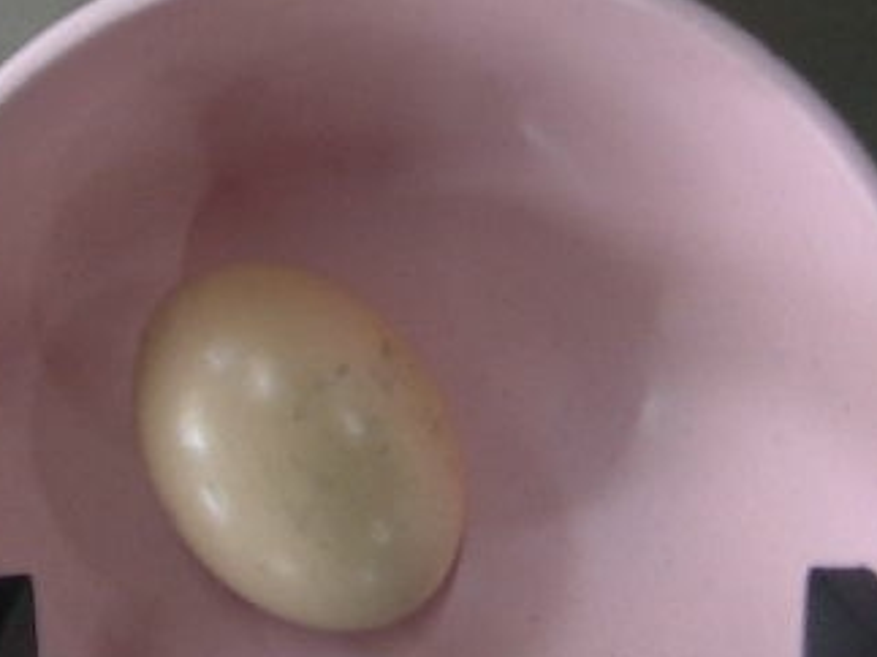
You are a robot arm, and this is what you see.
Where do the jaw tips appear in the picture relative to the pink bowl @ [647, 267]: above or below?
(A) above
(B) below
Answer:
(B) below
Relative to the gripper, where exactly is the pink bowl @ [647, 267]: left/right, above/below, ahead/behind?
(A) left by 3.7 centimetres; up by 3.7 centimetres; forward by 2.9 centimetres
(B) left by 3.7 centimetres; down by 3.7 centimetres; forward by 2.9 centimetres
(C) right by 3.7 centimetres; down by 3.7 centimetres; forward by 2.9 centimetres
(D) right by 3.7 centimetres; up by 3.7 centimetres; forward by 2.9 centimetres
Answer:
(D) right by 3.7 centimetres; up by 3.7 centimetres; forward by 2.9 centimetres
